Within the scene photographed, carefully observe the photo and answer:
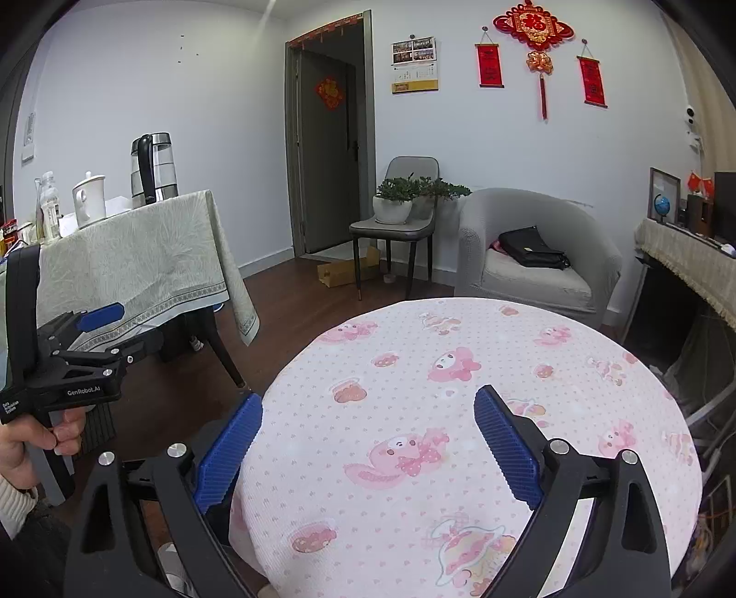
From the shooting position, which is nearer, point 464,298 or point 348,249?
point 464,298

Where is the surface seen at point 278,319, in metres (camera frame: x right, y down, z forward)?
(-0.472, 0.050, 1.462)

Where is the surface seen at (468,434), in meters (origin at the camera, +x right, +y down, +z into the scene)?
(0.084, 0.104, 0.209)

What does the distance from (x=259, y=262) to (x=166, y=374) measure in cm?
134.0

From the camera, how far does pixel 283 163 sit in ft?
6.81

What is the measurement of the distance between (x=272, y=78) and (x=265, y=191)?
101.5 cm

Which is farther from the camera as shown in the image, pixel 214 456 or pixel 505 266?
pixel 505 266

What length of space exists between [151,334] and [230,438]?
14.9 cm

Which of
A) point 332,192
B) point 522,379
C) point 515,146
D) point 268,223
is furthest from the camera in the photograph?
point 332,192

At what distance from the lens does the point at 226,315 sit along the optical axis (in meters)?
1.52

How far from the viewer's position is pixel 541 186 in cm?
123.7

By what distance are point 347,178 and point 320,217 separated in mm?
542

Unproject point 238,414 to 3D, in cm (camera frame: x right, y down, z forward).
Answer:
(-4.6, 3.8, 8.9)

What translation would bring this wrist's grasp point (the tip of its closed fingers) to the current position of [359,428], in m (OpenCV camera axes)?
(-0.007, 0.063, 0.094)

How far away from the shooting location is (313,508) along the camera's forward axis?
0.15m

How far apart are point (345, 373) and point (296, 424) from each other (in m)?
0.08

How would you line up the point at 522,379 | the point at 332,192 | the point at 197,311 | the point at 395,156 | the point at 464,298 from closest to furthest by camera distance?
the point at 522,379, the point at 464,298, the point at 197,311, the point at 395,156, the point at 332,192

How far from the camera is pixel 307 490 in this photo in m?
0.17

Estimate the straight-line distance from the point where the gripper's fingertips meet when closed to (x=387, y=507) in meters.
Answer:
0.10

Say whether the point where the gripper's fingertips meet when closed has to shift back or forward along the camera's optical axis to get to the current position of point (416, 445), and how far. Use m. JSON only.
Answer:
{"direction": "forward", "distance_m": 0.075}

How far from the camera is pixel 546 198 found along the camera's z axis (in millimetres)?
1197

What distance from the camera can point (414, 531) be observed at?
138 mm

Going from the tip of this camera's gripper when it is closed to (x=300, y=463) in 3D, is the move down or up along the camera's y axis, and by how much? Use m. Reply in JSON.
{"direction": "down", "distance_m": 0.081}

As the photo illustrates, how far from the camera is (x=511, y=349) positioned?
311mm

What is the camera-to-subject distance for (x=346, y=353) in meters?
0.32

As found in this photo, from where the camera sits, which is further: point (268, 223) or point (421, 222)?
point (268, 223)

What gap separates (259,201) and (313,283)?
83.9 cm
